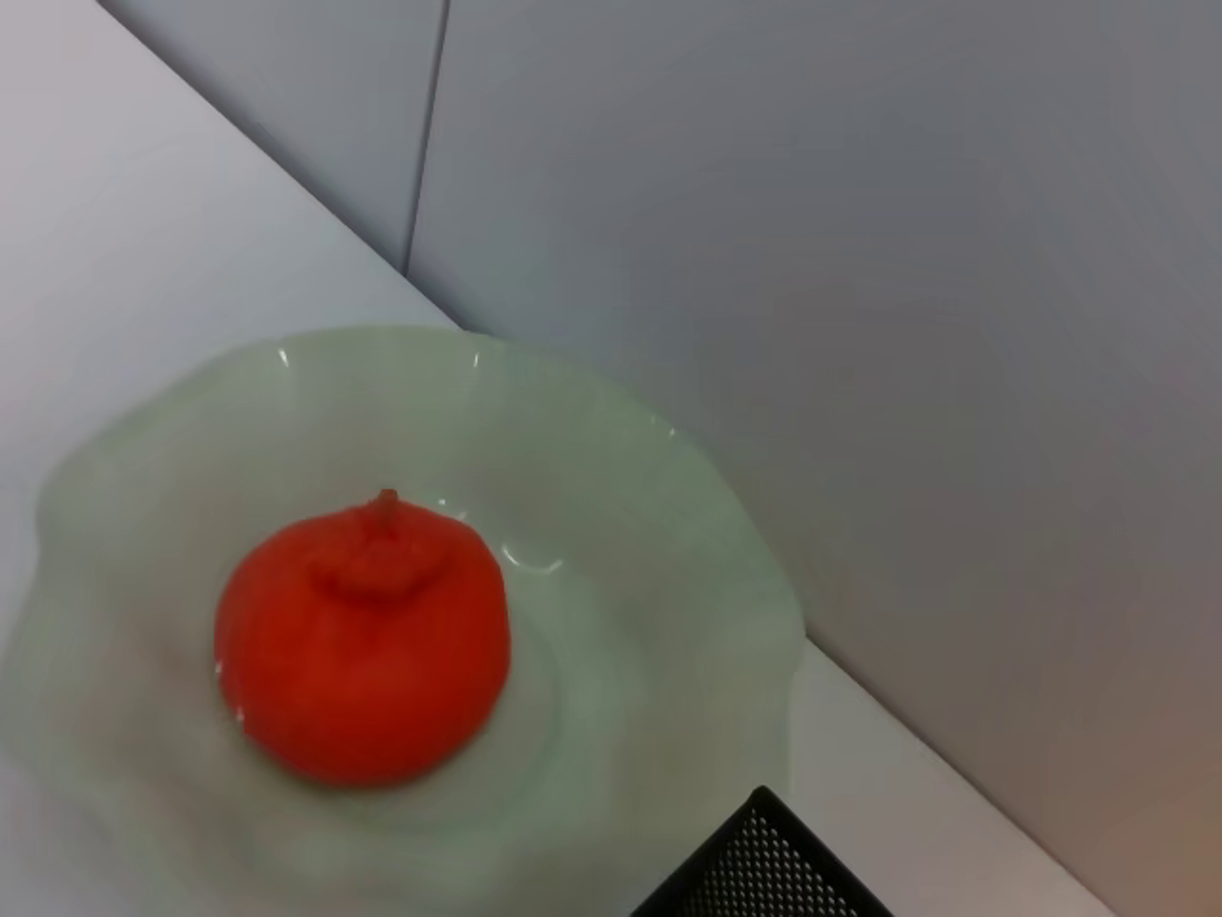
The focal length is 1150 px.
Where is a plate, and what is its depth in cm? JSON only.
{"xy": [686, 574], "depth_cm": 38.2}
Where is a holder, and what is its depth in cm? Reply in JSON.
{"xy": [762, 870], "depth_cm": 24.5}
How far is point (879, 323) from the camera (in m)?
0.343
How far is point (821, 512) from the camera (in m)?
0.392
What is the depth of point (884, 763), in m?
0.397
